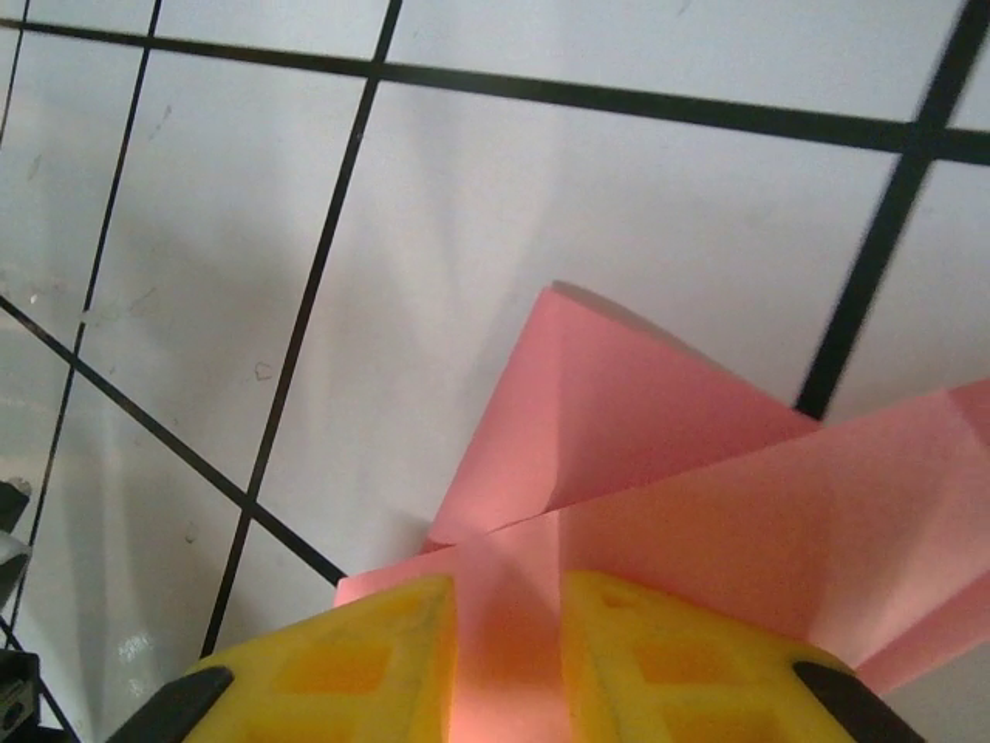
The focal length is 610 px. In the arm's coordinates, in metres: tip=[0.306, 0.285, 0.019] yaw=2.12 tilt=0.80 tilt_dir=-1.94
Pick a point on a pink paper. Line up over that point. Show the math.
Pink paper: pixel (665, 449)
Where the gripper would land: (519, 599)
Offset right in the picture ≈ 0.025 m
Offset up in the picture ≈ 0.023 m
Picture right, in the arm's axes = (cos(yaw), sin(yaw)) = (cos(2.12), sin(2.12)) = (-0.522, 0.853)
Picture up, in the arm's axes = (-sin(yaw), cos(yaw)) = (-0.853, -0.522)
Move = offset right · picture right + offset up · picture up = 0.025 · (-0.522, 0.853) + 0.023 · (-0.853, -0.522) = (-0.033, 0.009) m
Goal = tip + move = (0.306, 0.285) + (-0.033, 0.009) = (0.273, 0.294) m
Length of the move = √((-0.033)² + 0.009²) = 0.034 m
Lined up to begin with (within 0.02 m)? 0.034 ≥ 0.02, so no
